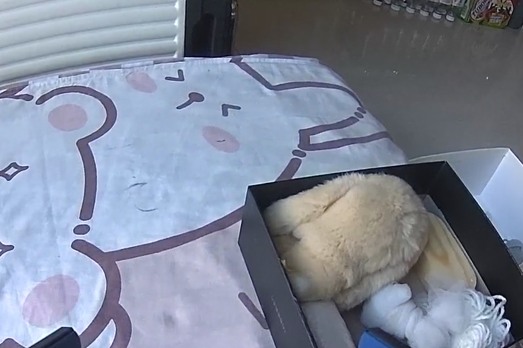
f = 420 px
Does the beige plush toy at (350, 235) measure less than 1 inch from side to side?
no
